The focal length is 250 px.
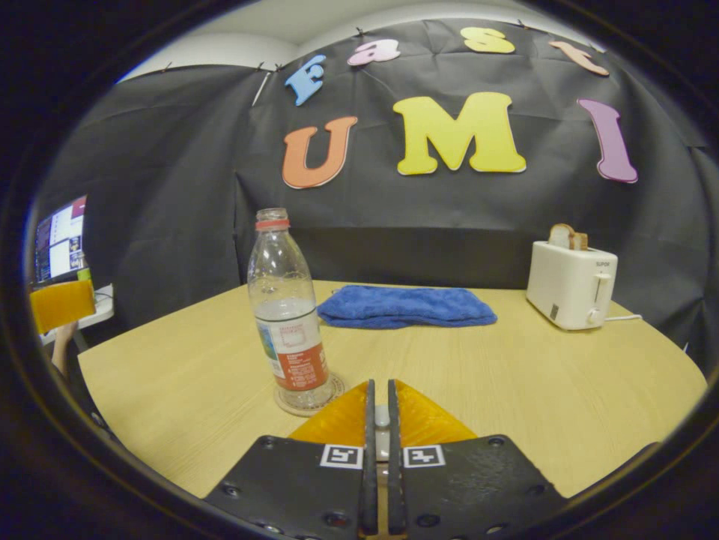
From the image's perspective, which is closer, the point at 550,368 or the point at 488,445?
the point at 488,445

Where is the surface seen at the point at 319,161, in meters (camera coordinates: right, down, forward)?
(-0.146, -0.423, 0.749)

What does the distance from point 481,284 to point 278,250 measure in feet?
1.854

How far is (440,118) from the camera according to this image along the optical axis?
0.538 meters

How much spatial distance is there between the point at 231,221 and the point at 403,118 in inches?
30.19

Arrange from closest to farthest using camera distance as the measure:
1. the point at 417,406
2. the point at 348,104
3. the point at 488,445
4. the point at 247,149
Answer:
the point at 488,445, the point at 417,406, the point at 348,104, the point at 247,149

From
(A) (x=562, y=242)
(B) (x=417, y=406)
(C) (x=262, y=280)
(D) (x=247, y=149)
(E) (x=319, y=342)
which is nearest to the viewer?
(B) (x=417, y=406)

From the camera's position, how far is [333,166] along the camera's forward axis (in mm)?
724

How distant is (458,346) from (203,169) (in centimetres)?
104.0

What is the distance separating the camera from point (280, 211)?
194 millimetres

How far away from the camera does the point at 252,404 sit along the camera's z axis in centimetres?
21.5

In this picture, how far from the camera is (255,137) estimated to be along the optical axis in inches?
31.77

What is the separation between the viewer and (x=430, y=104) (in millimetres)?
543

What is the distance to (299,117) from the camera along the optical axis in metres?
0.786

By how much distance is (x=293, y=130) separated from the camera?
799mm

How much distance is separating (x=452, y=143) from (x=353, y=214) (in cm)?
37.4

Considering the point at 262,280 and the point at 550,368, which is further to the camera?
the point at 550,368

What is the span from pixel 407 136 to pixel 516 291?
59.4 centimetres

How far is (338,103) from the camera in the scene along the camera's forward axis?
699mm

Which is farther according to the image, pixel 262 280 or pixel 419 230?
pixel 419 230

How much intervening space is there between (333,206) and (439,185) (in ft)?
1.081

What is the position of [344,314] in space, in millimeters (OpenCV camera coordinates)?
(-28, 94, 439)

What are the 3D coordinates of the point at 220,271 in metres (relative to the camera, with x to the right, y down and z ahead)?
(-0.569, 0.002, 0.865)
